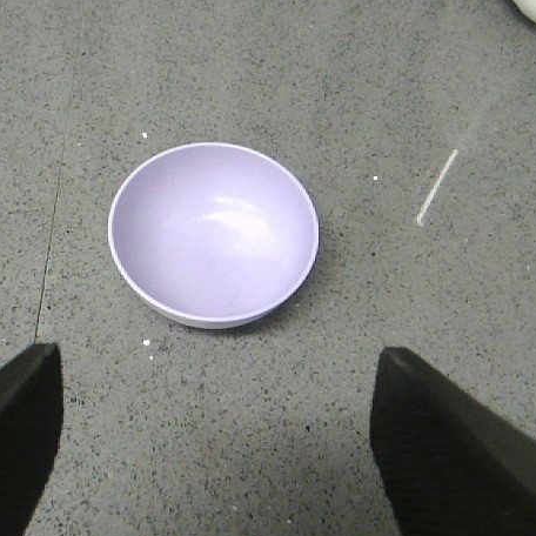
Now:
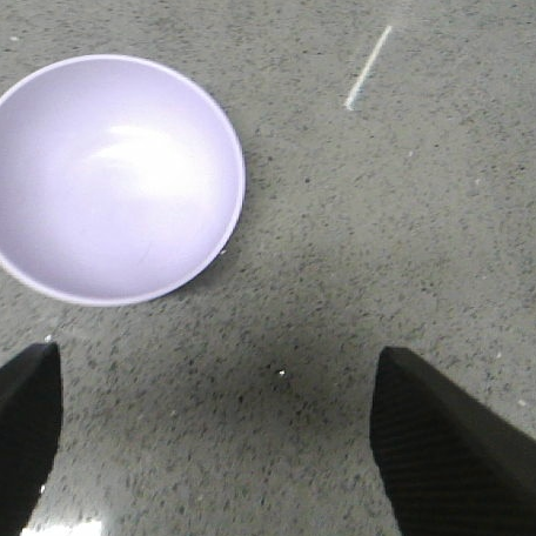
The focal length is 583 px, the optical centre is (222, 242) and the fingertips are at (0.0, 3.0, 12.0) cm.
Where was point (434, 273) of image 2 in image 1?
[488, 341]
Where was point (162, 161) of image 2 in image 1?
[252, 227]
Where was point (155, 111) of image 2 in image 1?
[251, 187]
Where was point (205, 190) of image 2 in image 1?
[285, 249]
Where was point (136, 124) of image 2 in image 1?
[235, 196]
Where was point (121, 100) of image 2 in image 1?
[225, 177]
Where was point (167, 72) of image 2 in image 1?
[264, 158]
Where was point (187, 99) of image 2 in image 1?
[276, 177]
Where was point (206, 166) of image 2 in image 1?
[287, 230]
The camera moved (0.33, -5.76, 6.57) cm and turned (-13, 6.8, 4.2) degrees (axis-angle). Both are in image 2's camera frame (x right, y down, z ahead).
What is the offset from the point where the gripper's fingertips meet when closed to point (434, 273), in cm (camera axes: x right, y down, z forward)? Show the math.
Same point in image 1: (488, 341)
Lens distortion: small
Without the rotation = (488, 341) rotated by (13, -6.8, -4.2) degrees = (408, 190)
Disparity in y = 190 − 273 = -83 px
Pixels from centre = 190 − 242 = -52 px
Depth = (focal length × move down − pixels from centre × move ahead) / disparity = (583 × (-5.76) − (-52) × 6.57) / (-83) = (-3358.08 − (-341.64)) / (-83) = -3016.44 / (-83) = 36.3 cm
Right of the camera = (x − centre x) × depth / focal length = (434 − 222) × 36.3 / 583 = 13.2 cm
Down from the camera = (y − centre y) × depth / focal length = (273 − 242) × 36.3 / 583 = 1.9 cm
From the fingertips = (right, down, depth) − fingertips = (13.2, 1.9, 36.3) − (0.0, 3.0, 12.0) = (13.2, -1.1, 24.3) cm
Would closing now pinch that exact spot? no
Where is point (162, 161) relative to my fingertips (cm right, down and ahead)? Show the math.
Same point in image 1: (252, 227)
Lens distortion: small
Without the rotation = (252, 227) rotated by (13, -6.8, -4.2) degrees = (176, 92)
Disparity in y = 92 − 161 = -69 px
Pixels from centre = 92 − 242 = -150 px
Depth = (focal length × move down − pixels from centre × move ahead) / disparity = (583 × (-5.76) − (-150) × 6.57) / (-69) = (-3358.08 − (-985.5)) / (-69) = -2372.58 / (-69) = 34.4 cm
Right of the camera = (x − centre x) × depth / focal length = (162 − 222) × 34.4 / 583 = -3.5 cm
Down from the camera = (y − centre y) × depth / focal length = (161 − 242) × 34.4 / 583 = -4.8 cm
From the fingertips = (right, down, depth) − fingertips = (-3.5, -4.8, 34.4) − (0.0, 3.0, 12.0) = (-3.5, -7.8, 22.4) cm
Would closing now pinch that exact spot? no
